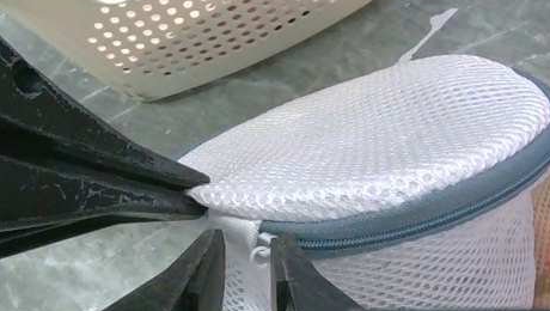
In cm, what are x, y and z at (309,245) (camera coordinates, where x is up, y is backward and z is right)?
(-2.6, -14.8, 1.0)

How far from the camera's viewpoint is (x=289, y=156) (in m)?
0.19

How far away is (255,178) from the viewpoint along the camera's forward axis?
0.17 meters

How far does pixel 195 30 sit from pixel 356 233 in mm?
215

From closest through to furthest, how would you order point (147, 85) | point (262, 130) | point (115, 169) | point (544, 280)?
1. point (115, 169)
2. point (262, 130)
3. point (544, 280)
4. point (147, 85)

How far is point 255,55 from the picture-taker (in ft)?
1.22

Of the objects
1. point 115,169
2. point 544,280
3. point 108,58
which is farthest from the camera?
point 108,58

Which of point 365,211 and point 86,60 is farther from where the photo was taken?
point 86,60

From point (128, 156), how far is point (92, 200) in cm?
1.7

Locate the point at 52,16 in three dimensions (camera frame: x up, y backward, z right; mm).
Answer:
(74, -278, -119)

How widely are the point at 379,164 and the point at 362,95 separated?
72 mm

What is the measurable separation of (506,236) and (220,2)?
0.20 m

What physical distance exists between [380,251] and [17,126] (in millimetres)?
104

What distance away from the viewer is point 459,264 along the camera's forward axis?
0.562 feet

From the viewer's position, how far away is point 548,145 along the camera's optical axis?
0.16m

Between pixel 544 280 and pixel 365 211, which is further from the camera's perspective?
pixel 544 280

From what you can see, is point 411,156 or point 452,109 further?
point 452,109

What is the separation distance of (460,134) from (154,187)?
100mm

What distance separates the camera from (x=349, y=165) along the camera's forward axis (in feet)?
0.56

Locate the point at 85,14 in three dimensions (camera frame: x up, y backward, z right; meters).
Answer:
(0.077, -0.284, -0.104)

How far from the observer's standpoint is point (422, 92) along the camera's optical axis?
0.20 m

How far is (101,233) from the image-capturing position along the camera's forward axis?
1.248ft

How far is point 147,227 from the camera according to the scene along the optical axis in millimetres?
373
